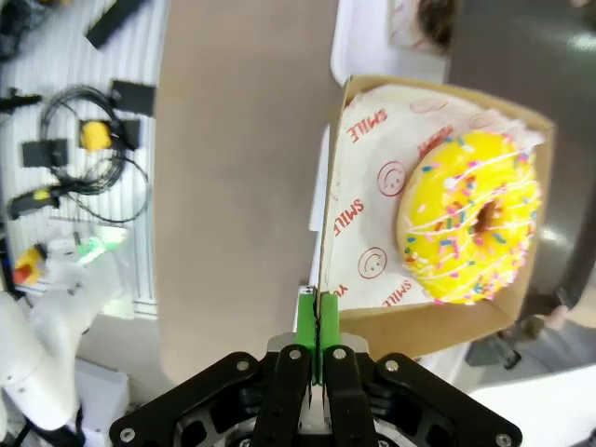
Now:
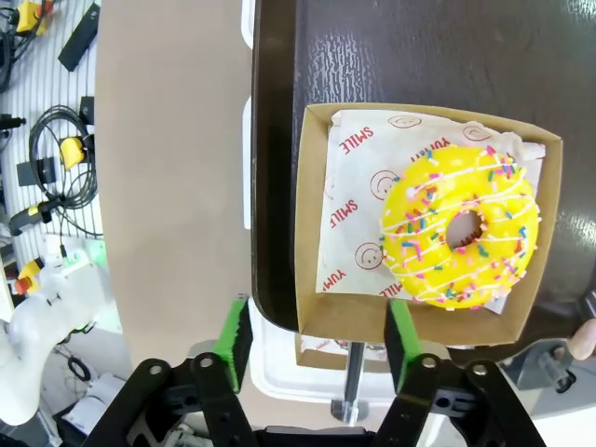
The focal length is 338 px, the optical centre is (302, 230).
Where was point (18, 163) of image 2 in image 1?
[22, 142]
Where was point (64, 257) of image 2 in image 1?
[78, 244]
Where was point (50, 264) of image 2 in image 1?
[57, 250]
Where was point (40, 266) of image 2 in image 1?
[42, 253]
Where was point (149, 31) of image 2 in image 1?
[228, 36]
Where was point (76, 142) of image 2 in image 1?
[103, 126]
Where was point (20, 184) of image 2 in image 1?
[24, 166]
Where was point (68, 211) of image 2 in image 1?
[81, 197]
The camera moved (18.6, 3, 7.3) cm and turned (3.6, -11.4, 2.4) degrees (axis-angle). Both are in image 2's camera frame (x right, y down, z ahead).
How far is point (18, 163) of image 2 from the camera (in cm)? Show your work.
In image 1: (22, 142)
Lens distortion: too large to triangulate
Depth ≈ 62.8 cm
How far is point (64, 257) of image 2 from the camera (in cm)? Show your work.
In image 1: (78, 244)
Lens distortion: too large to triangulate
Depth ≈ 62.8 cm
